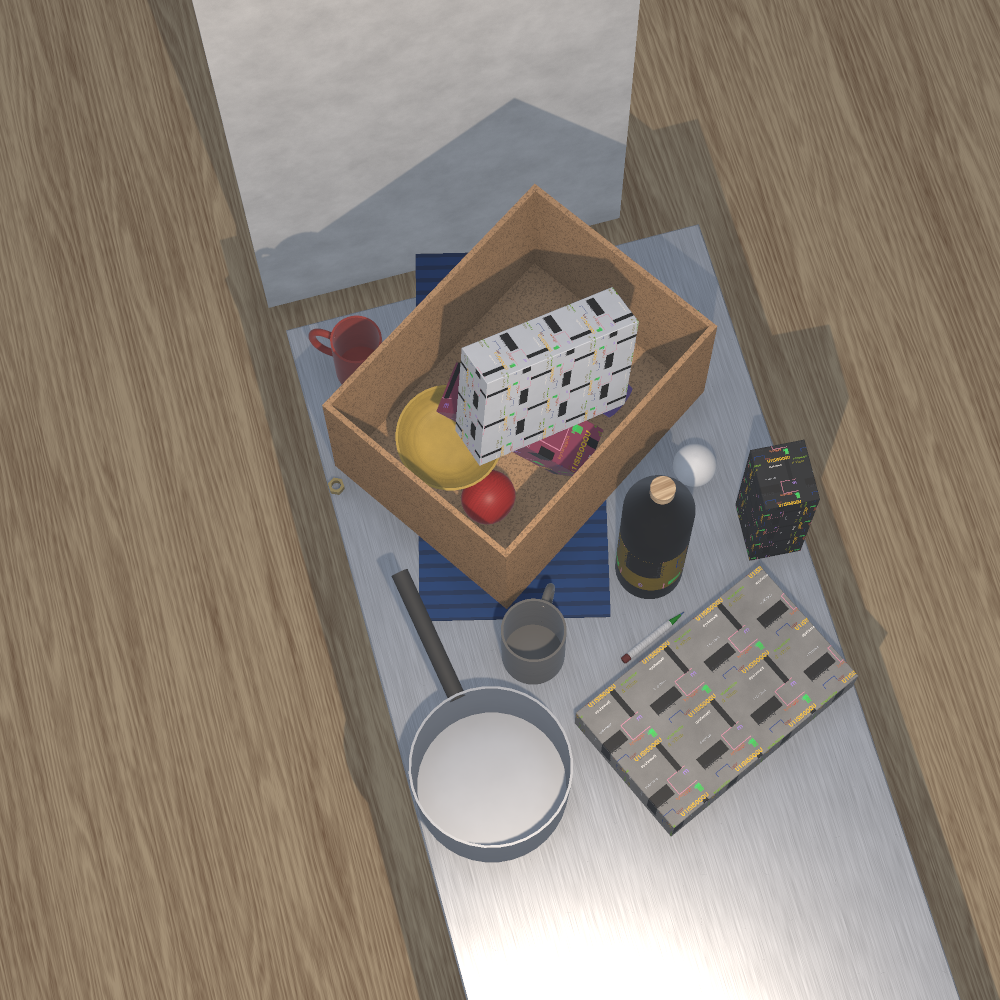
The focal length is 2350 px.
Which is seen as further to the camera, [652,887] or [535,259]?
[535,259]

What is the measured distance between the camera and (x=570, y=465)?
299.7 cm

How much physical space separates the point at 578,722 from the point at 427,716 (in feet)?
0.681

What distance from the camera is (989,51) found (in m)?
4.009

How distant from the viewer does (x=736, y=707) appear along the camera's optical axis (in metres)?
2.932

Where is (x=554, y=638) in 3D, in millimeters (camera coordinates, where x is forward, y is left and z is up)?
(3017, -70, -178)

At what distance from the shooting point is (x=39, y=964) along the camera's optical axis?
11.544 feet

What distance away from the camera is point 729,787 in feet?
9.668

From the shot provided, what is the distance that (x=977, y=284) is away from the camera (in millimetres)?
3868

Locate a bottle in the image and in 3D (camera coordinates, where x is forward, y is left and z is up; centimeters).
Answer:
(654, 536), at (281.0, -18.5, -4.4)

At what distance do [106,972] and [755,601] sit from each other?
1206 millimetres

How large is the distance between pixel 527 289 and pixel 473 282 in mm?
164

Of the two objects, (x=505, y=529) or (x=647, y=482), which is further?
(x=505, y=529)

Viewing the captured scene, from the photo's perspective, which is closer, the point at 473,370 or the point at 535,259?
the point at 473,370

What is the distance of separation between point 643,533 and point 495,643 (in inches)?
12.15

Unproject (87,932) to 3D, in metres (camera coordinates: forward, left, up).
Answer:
(3.534, 0.620, -0.650)

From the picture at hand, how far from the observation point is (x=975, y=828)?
3.576 m

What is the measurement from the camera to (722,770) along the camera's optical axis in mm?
2906
